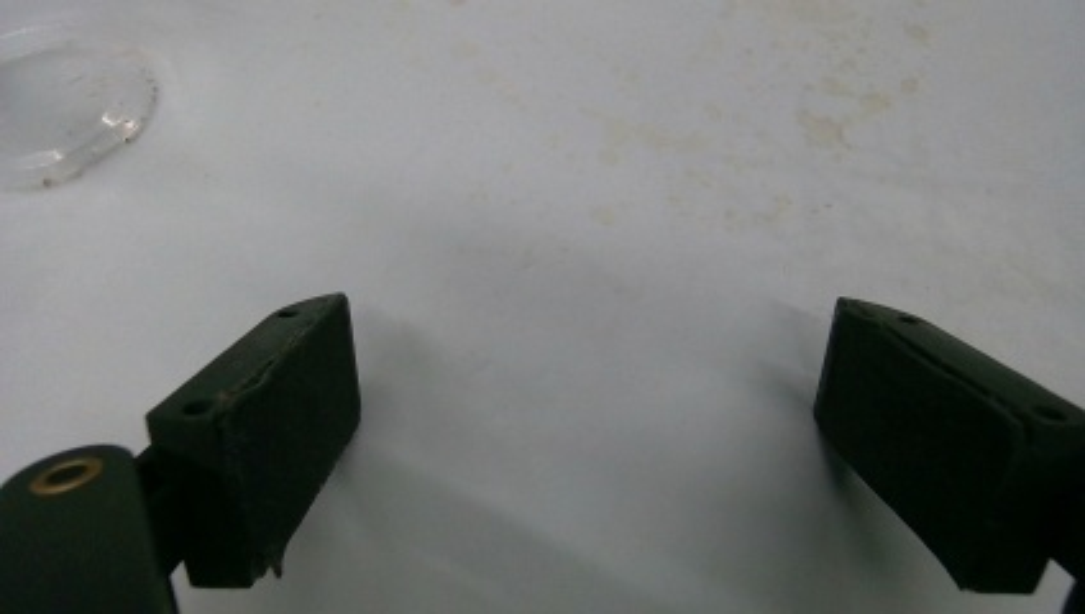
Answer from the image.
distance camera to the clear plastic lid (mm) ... 131
